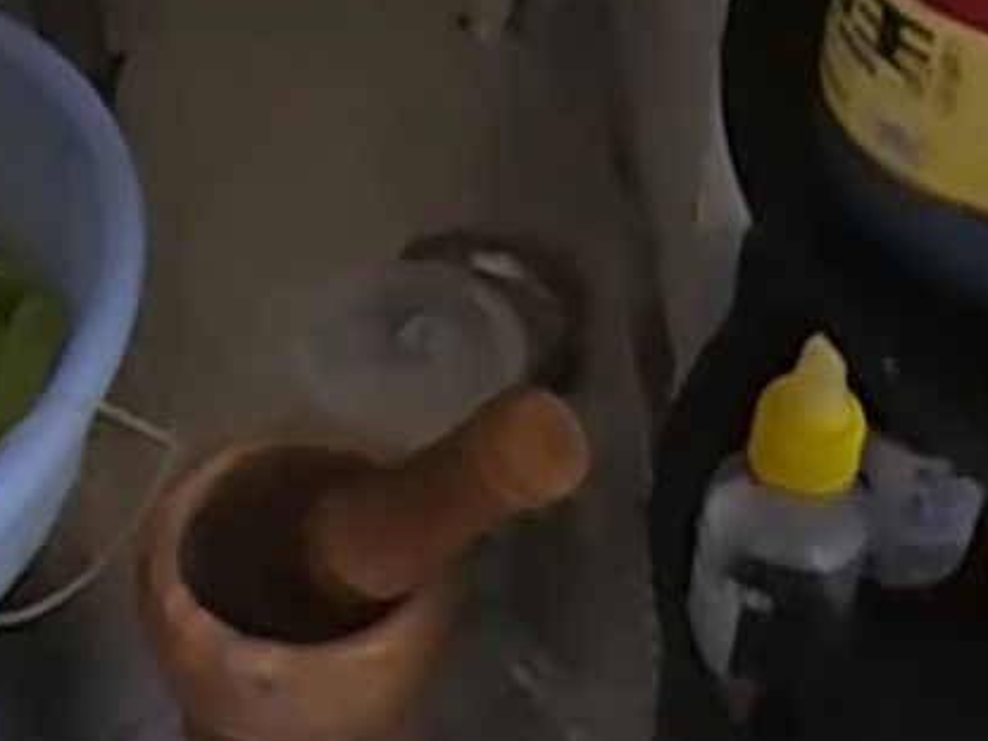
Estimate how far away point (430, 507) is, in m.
0.530
